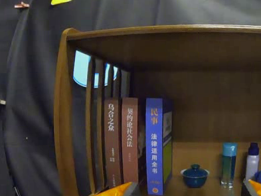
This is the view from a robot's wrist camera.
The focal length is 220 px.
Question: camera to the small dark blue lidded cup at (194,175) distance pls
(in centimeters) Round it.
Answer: 52 centimeters.

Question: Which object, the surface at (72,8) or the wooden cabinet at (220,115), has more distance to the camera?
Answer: The surface at (72,8).

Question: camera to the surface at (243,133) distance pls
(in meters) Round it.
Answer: 0.59 meters.

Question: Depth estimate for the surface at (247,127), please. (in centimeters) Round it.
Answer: 58 centimeters.

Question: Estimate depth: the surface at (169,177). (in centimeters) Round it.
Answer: 60 centimeters.

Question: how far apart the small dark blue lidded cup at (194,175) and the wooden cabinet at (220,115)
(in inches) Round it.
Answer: 9 inches.

